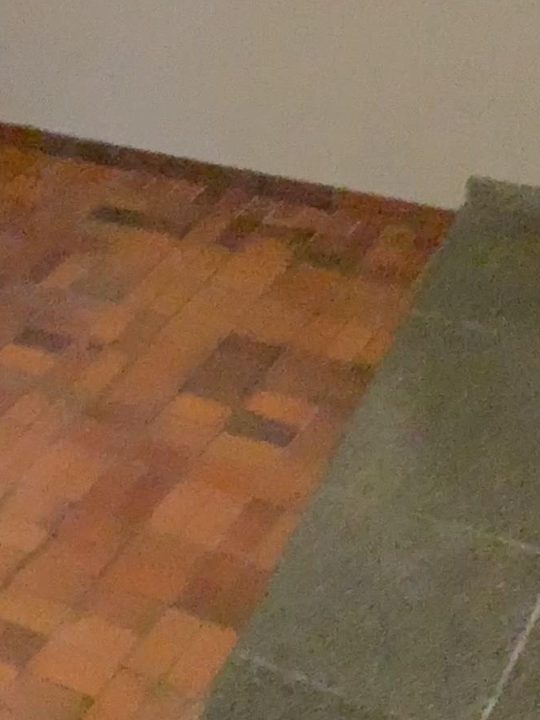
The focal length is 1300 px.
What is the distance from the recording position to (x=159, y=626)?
9.65 ft

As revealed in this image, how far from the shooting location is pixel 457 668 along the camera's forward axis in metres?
2.59

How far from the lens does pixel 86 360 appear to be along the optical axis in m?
3.79

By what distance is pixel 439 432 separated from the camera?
10.4ft

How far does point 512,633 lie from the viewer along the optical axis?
266 cm

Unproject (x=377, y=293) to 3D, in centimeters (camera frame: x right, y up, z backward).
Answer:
(33, 20, -400)

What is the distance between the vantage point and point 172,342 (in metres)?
3.84

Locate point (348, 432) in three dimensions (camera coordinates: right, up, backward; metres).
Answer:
(0.19, -0.18, -3.22)

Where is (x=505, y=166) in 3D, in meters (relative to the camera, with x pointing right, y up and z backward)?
(0.71, 0.58, -4.00)

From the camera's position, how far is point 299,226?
14.1ft

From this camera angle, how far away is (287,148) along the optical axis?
434 centimetres

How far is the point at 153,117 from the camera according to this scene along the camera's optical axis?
4.53m
